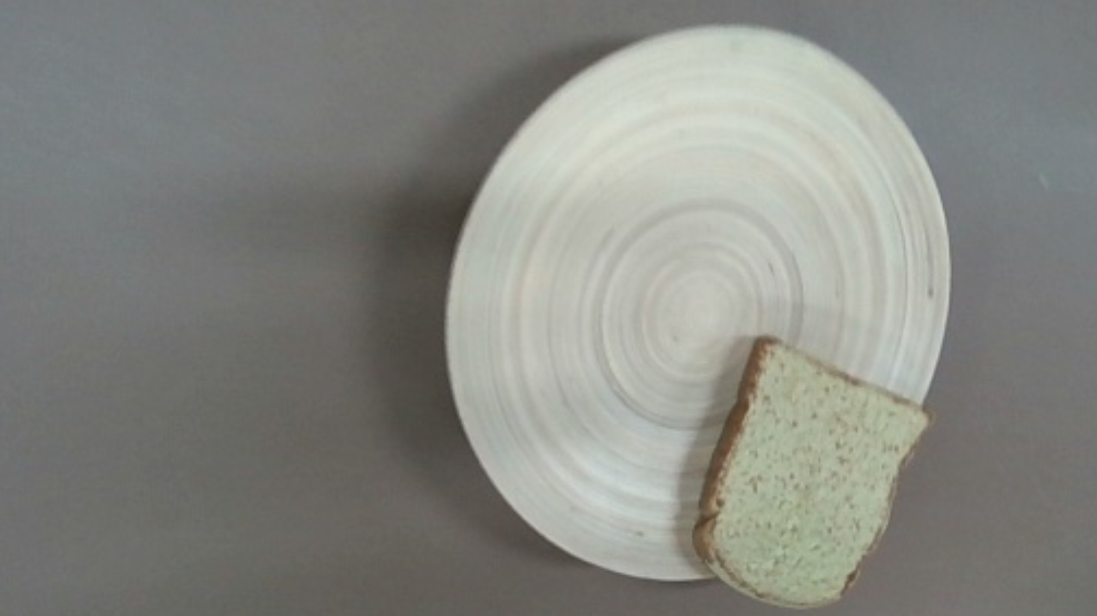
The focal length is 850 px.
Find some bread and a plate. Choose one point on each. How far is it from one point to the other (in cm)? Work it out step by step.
Bread: pixel (815, 447), depth ≈ 49.6 cm
Plate: pixel (719, 190), depth ≈ 46.2 cm
Gap in the image plane ≈ 15.4 cm
Depth gap = 49.6 - 46.2 = 3.4 cm
Distance = sqrt(gap in the image plane^2 + depth gap^2) = sqrt(15.4^2 + 3.4^2) = 15.8 cm
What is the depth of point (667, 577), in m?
0.496
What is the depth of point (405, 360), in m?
0.429
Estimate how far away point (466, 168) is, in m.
0.419
